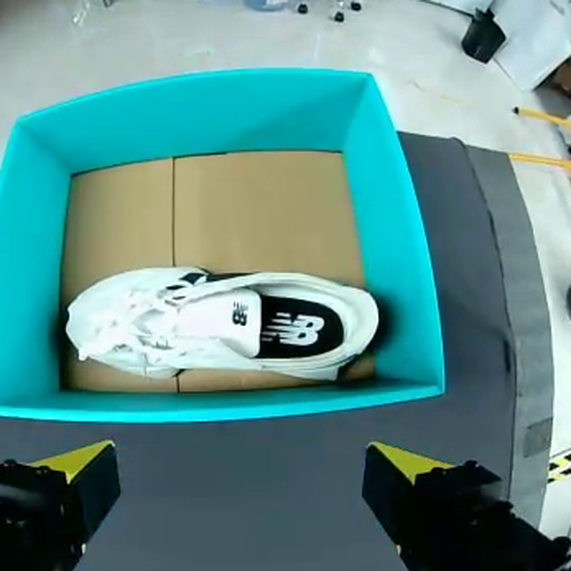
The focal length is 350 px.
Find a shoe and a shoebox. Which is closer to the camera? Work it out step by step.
Shoe: at (145, 321), depth ≈ 28.3 cm
Shoebox: at (280, 165), depth ≈ 38.3 cm
Compare the depths: 28.3 < 38.3
Answer: shoe
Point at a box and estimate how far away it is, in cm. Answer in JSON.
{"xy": [252, 111], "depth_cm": 31.1}
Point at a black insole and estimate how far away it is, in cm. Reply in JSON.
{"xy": [300, 328], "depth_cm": 31.2}
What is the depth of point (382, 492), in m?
0.090
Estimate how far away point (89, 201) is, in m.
0.385
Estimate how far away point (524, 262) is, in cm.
37.0
